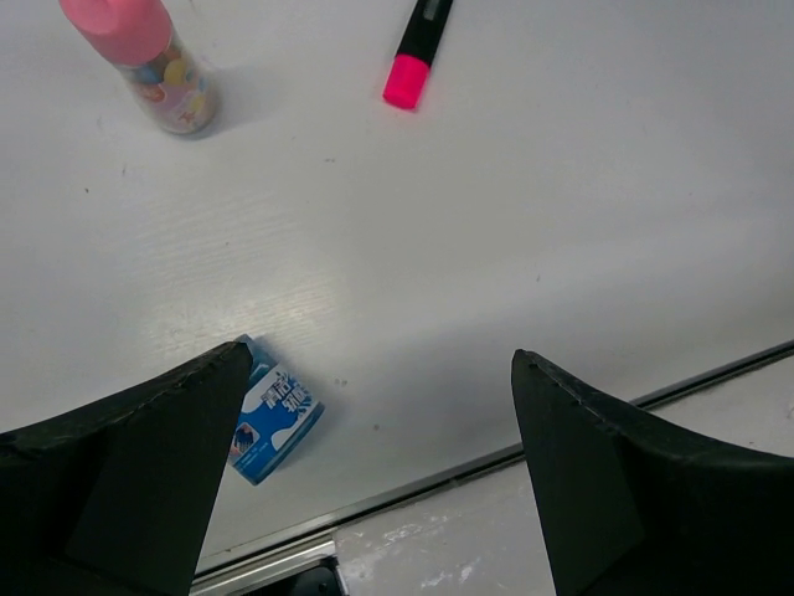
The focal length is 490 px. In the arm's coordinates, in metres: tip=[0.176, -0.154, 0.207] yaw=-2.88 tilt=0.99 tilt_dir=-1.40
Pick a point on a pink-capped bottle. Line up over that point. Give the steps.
Pink-capped bottle: pixel (130, 31)
Where the gripper would land: (352, 354)
Offset right in the picture ≈ -0.112 m
Offset up in the picture ≈ 0.152 m
Picture right, in the arm's axes = (cos(yaw), sin(yaw)) = (cos(-2.88), sin(-2.88)) = (-0.966, -0.259)
Picture up, in the arm's axes = (-sin(yaw), cos(yaw)) = (0.259, -0.966)
Move = offset right × picture right + offset up × picture up = -0.112 × (-0.966, -0.259) + 0.152 × (0.259, -0.966) = (0.148, -0.118) m
Goal = tip + move = (0.176, -0.154) + (0.148, -0.118) = (0.324, -0.272) m
Length of the move = √(0.148² + (-0.118)²) = 0.189 m
Lined up before moving (within 0.02 m)? 0.189 ≥ 0.02, so no
